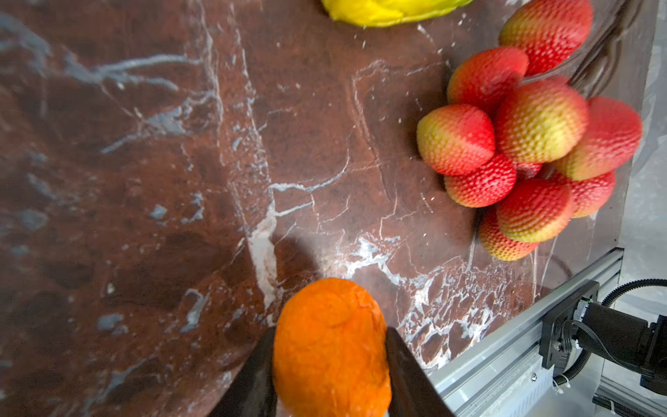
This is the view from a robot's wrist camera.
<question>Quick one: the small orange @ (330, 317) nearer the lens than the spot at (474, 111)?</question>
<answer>Yep.</answer>
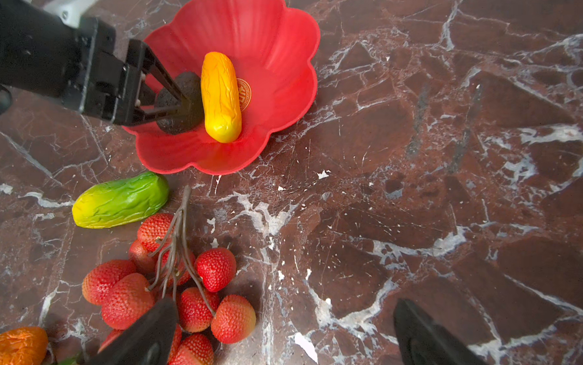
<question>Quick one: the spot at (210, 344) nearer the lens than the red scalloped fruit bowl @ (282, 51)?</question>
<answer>Yep.</answer>
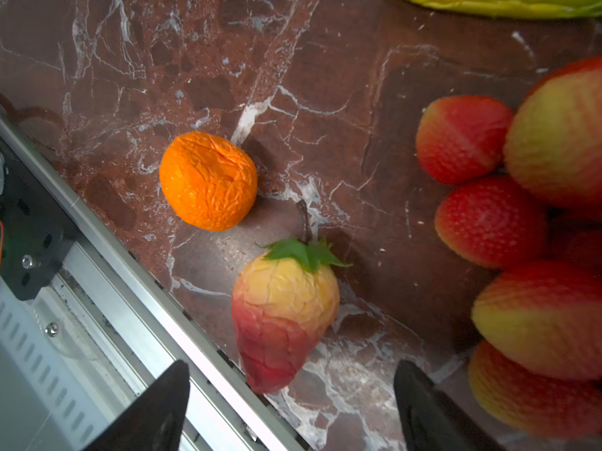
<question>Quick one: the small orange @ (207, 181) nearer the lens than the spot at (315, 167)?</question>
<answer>Yep.</answer>
